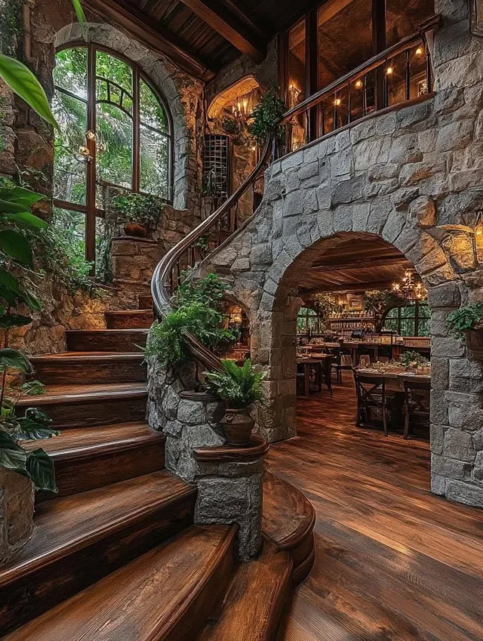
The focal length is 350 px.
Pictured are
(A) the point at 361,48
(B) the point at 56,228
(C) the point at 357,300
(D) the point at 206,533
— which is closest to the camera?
(D) the point at 206,533

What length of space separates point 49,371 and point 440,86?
3.89 metres

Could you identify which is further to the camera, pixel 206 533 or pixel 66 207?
pixel 66 207

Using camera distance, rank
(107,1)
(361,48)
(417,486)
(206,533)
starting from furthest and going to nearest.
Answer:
(361,48) → (107,1) → (417,486) → (206,533)

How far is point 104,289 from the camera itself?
4.91 meters

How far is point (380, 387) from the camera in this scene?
538 centimetres

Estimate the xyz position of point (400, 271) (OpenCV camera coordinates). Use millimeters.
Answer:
(3633, -1123, 7949)

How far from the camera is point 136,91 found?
6.08 m

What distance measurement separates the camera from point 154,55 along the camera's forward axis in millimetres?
5926

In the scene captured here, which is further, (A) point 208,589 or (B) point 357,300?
(B) point 357,300

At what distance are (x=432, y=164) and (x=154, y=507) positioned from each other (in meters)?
3.26

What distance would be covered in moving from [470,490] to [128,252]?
497 centimetres

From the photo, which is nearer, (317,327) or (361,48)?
(361,48)

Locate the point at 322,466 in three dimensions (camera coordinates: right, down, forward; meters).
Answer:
(0.80, 1.45, 3.46)

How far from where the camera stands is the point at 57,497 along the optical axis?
5.29 ft

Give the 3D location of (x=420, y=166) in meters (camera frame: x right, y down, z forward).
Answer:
(1.54, -1.33, 3.01)

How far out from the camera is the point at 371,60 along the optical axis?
11.4ft

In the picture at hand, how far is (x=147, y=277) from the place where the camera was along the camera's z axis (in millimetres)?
5441

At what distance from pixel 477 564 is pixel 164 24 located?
7.60 meters

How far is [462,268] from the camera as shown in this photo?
2779mm

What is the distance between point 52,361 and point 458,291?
319cm

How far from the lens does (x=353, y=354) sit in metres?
11.3

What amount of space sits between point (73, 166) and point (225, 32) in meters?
2.95
